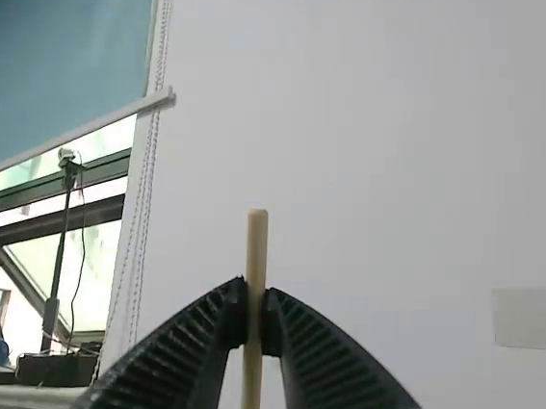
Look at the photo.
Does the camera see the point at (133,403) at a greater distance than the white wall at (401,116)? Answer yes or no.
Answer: no
